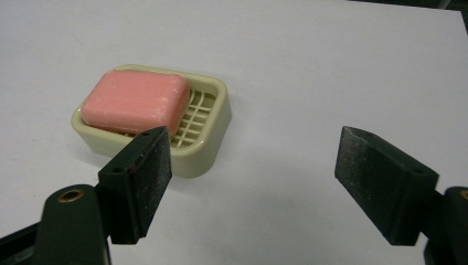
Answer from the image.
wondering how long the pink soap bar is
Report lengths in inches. around 3.1 in
